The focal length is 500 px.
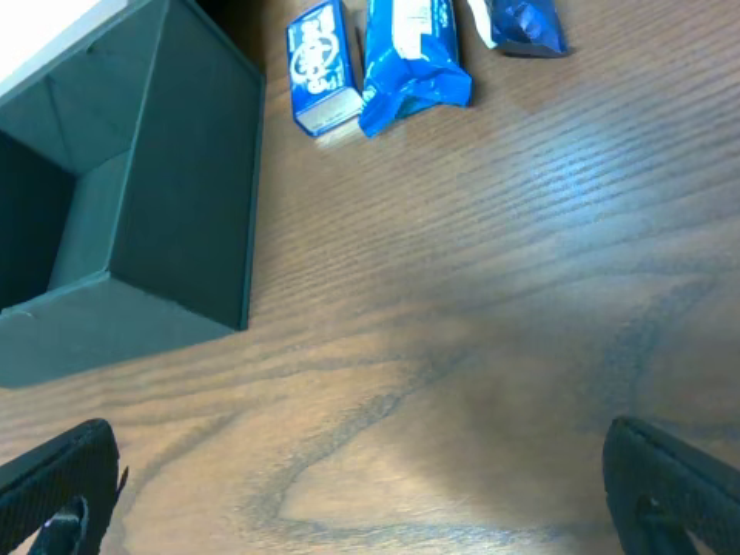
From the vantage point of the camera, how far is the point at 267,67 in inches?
13.18

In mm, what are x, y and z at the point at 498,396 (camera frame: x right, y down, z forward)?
(46, 43, 180)

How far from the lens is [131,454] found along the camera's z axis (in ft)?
0.843

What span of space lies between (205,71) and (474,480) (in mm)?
236

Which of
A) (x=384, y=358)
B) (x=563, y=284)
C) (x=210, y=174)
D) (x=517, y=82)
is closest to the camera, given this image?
(x=563, y=284)

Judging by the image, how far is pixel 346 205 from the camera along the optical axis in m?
0.251

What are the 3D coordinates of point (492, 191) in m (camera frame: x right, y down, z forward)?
(0.052, -0.036, 0.214)

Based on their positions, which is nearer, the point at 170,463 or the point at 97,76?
the point at 170,463

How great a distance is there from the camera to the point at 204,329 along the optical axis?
9.70 inches

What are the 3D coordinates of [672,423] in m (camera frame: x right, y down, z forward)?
(0.091, 0.044, 0.153)

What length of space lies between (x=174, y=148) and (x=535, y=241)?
16.9 centimetres

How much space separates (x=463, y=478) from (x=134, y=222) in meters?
0.164

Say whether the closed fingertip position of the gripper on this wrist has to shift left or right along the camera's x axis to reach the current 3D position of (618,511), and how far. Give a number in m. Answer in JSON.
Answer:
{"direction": "right", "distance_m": 0.048}

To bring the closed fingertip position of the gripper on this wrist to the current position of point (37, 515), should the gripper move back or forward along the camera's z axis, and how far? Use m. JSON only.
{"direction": "back", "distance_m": 0.021}

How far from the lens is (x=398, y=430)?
19.3 cm

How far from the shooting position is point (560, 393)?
6.73 inches

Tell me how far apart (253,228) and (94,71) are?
0.160m

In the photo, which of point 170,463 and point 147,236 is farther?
point 170,463

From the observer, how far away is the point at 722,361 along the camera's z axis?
0.502 ft

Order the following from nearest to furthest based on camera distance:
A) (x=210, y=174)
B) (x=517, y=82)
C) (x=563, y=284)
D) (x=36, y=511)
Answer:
(x=36, y=511) → (x=563, y=284) → (x=517, y=82) → (x=210, y=174)

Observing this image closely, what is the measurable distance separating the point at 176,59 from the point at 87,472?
21.7 centimetres

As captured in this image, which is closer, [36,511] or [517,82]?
[36,511]

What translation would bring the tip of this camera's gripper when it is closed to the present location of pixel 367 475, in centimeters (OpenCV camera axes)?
(0.2, 4.2, 9.7)

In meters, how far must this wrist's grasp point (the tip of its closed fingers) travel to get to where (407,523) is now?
0.100

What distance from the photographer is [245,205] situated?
277 millimetres

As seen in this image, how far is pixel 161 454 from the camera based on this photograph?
24.7 cm

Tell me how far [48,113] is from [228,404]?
0.845 feet
